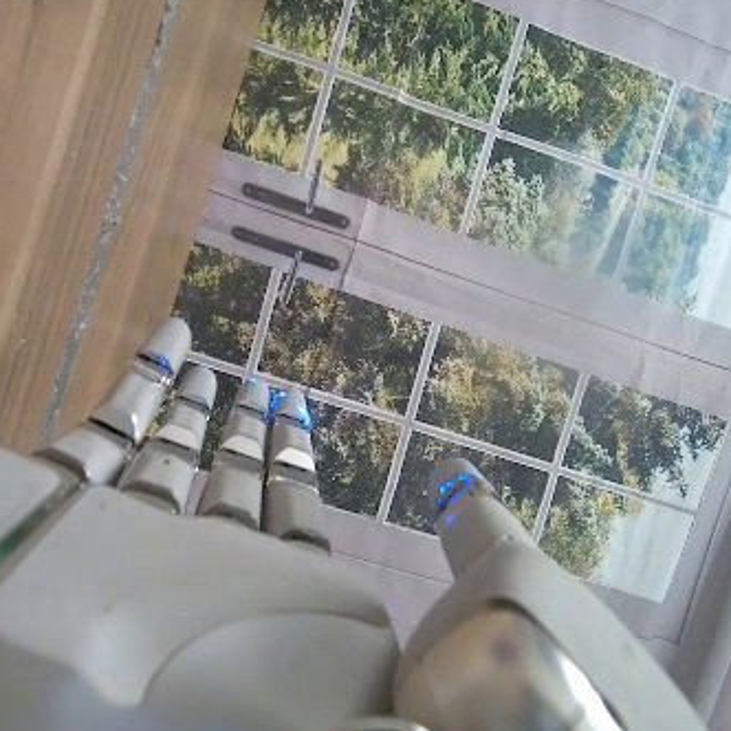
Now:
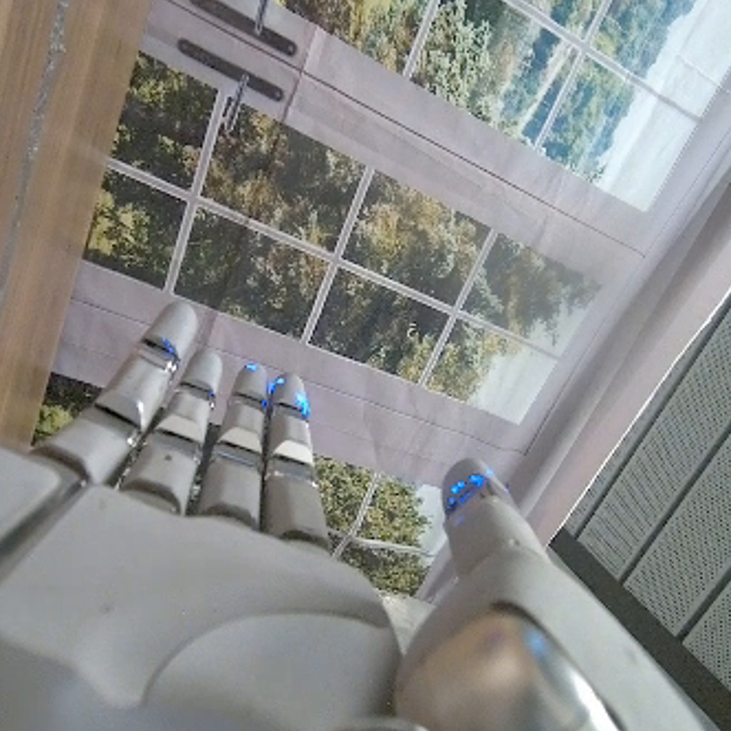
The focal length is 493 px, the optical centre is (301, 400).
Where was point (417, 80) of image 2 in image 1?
[474, 235]
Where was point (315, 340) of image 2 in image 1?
[394, 516]
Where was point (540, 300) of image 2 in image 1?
[655, 446]
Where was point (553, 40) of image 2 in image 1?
[611, 183]
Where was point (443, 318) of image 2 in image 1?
[542, 477]
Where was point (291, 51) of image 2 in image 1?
[344, 224]
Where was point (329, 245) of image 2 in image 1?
[399, 407]
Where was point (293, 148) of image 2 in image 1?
[353, 313]
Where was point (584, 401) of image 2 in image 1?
out of view
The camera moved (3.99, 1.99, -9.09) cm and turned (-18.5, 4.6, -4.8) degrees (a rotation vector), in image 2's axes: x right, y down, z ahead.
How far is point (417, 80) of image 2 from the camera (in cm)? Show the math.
In image 1: (474, 235)
Lens distortion: small, but non-square pixels can throw off triangulation
Depth by eye: about 59.3 cm
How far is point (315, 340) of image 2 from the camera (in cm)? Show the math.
In image 1: (394, 516)
Lens distortion: small, but non-square pixels can throw off triangulation
Depth by eye: about 70.2 cm
